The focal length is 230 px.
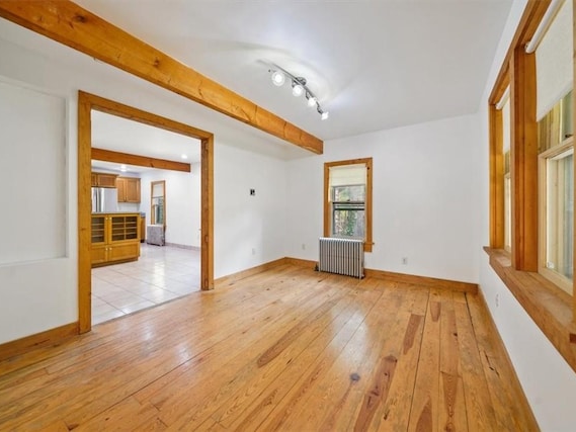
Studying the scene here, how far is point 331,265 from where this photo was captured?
4229mm

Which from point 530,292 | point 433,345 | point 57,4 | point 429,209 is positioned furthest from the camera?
point 429,209

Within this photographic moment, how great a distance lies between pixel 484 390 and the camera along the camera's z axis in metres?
1.45

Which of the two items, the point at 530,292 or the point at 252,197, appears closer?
the point at 530,292

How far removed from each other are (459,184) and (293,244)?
3.15m

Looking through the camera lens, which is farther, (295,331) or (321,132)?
(321,132)

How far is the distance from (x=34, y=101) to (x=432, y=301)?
14.9ft

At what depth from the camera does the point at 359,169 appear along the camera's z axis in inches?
164

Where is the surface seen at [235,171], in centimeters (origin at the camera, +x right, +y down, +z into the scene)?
(-89, -77, 412)

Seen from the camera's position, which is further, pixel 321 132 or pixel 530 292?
pixel 321 132

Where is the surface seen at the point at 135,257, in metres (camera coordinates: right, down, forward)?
(-3.45, 0.94, 5.54)

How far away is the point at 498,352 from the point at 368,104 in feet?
9.25

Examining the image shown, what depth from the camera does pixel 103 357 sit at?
1937 mm

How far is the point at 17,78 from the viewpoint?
6.46 ft

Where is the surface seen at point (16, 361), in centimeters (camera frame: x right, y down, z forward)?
(-205, 111, 190)

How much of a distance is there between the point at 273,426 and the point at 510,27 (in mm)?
2916

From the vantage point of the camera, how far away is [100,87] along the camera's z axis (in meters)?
2.33

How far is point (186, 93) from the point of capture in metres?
2.17

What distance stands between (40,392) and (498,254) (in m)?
3.57

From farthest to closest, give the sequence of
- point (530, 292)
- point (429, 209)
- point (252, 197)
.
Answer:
1. point (252, 197)
2. point (429, 209)
3. point (530, 292)

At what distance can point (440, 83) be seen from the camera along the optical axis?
2.36 meters

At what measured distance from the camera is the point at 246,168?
432cm

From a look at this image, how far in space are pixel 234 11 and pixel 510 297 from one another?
2753 mm
